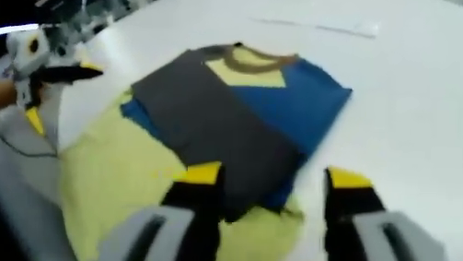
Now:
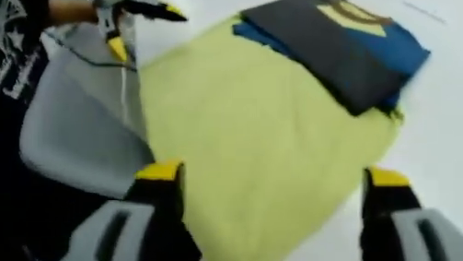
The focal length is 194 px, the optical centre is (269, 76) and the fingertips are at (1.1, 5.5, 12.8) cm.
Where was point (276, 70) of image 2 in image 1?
[149, 163]
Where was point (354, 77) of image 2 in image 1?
[232, 162]
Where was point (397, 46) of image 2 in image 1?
[299, 96]
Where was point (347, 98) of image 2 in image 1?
[221, 195]
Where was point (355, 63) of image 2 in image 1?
[236, 139]
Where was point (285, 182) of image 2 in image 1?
out of view
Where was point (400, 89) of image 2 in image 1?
[298, 171]
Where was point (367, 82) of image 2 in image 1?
[249, 167]
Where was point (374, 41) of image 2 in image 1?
[267, 98]
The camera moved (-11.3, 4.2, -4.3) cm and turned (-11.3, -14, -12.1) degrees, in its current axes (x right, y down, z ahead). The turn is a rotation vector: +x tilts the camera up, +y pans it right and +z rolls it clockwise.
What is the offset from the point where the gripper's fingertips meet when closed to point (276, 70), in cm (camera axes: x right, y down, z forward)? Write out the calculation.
Same point in image 1: (149, 163)
Lens distortion: too large to triangulate
Depth ~ 26.0 cm
Right of the camera = (x - centre x) * depth / focal length = (276 - 269) * 26.0 / 194 = 0.9 cm
Down from the camera = (y - centre y) * depth / focal length = (70 - 76) * 26.0 / 194 = -0.8 cm
From the fingertips = (right, down, depth) - fingertips = (0.9, -0.8, 26.0) - (1.1, 5.5, 12.8) = (-0.2, -6.3, 13.2) cm
Between the fingers? no
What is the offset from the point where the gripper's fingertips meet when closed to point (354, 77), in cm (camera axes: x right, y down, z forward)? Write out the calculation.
Same point in image 1: (232, 162)
Lens distortion: too large to triangulate
Depth ~ 21.8 cm
Right of the camera ~ 10.3 cm
Down from the camera ~ 0.2 cm
From the fingertips = (right, down, depth) - fingertips = (10.3, 0.2, 21.8) - (1.1, 5.5, 12.8) = (9.2, -5.3, 9.0) cm
Between the fingers? no
